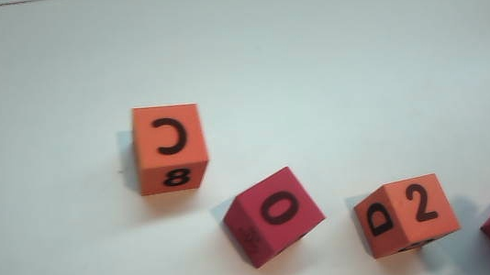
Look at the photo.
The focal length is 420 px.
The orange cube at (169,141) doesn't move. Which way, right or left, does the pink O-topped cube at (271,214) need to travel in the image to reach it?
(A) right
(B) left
B
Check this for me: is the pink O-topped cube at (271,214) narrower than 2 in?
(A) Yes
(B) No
B
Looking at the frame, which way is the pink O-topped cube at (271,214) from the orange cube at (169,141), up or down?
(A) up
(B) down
B
